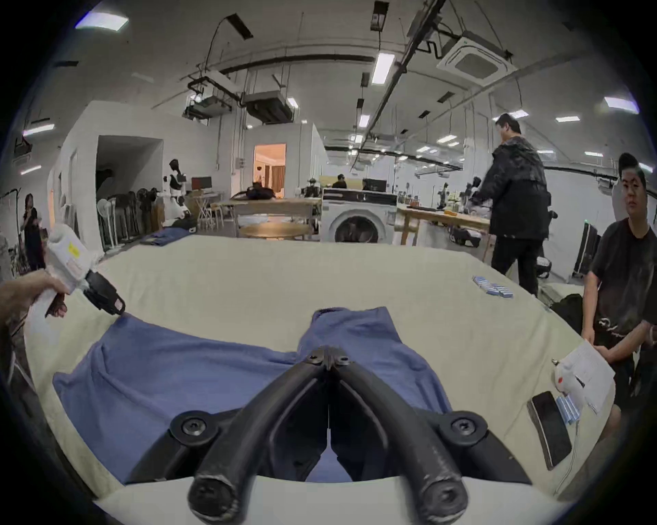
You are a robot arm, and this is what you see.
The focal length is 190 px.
The z-distance from the camera to the surface at [182, 279] is 0.5 meters.
Of the pair the surface at [246, 103] and the surface at [481, 289], the one farther out is the surface at [246, 103].
Measured from the camera, the surface at [197, 133] is 4.0 meters away.
The depth of the surface at [339, 189] is 1.4 meters.
In this image, the depth of the surface at [294, 100] is roughly 6.2 meters.
